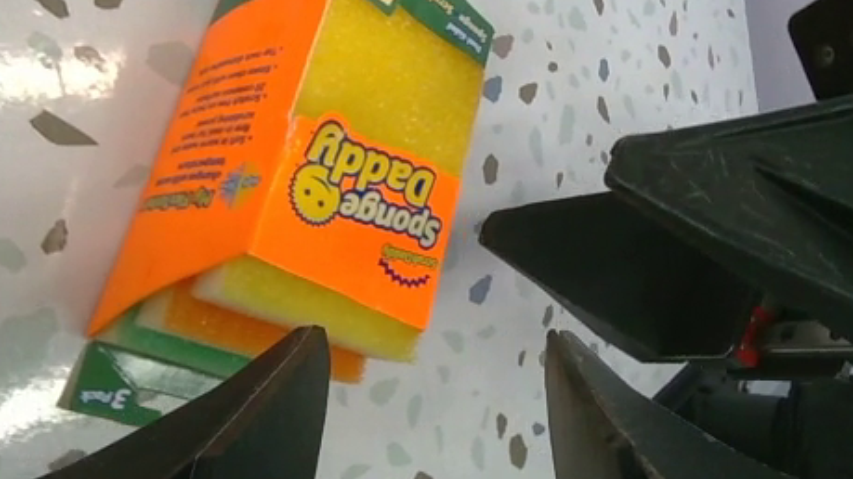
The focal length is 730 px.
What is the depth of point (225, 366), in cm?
22.2
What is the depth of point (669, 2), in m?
0.546
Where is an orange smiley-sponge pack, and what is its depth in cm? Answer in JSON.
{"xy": [300, 197], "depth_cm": 19.1}
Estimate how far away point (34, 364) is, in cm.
20.0
